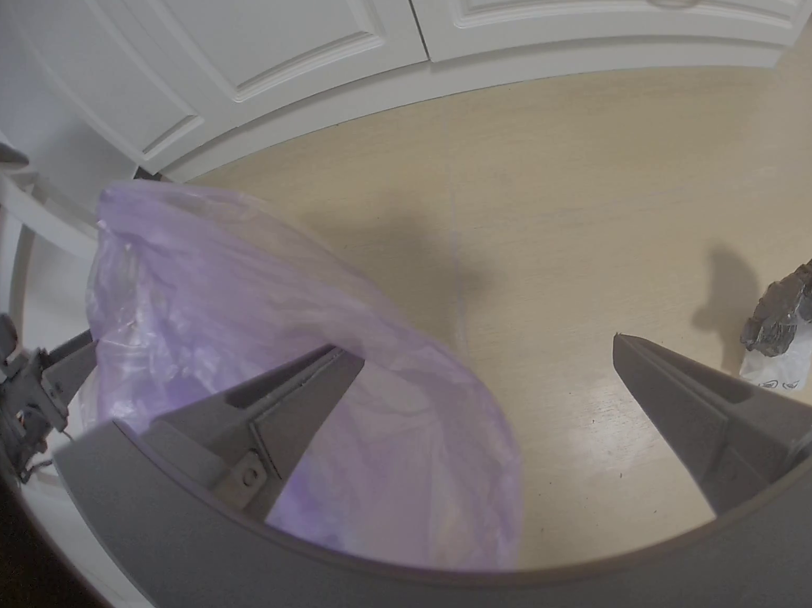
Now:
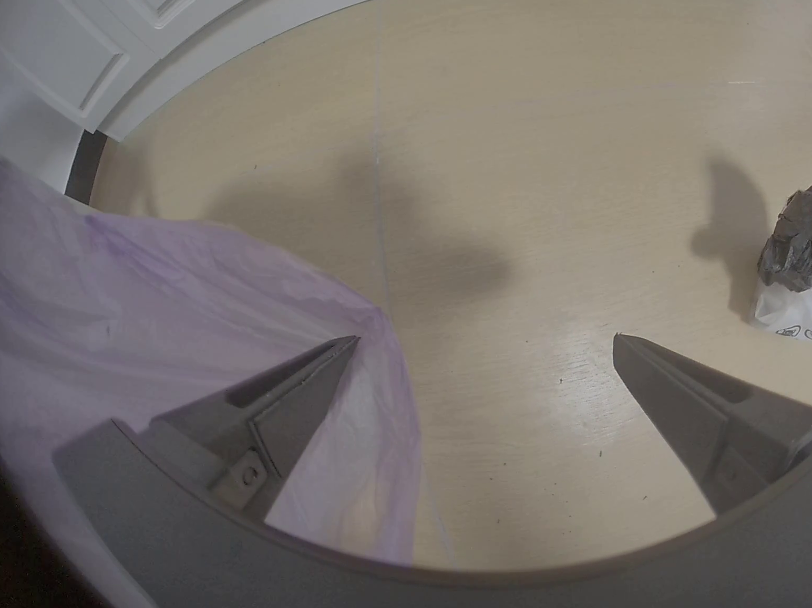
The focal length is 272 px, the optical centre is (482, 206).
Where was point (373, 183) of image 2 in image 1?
[453, 271]
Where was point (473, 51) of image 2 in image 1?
[527, 161]
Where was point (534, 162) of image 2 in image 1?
[576, 260]
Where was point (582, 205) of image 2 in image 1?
[611, 293]
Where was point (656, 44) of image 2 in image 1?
[674, 148]
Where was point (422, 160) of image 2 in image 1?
[492, 256]
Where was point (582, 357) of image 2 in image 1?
[608, 404]
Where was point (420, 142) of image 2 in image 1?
[489, 240]
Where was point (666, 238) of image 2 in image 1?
[673, 317]
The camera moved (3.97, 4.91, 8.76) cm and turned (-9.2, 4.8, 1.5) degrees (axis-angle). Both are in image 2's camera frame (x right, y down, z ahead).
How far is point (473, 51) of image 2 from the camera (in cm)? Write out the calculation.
Match in image 1: (527, 161)
Lens distortion: too large to triangulate
Estimated depth ≈ 28.0 cm
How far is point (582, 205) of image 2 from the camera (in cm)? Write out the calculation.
Match in image 1: (611, 293)
Lens distortion: too large to triangulate
Estimated depth ≈ 22.0 cm
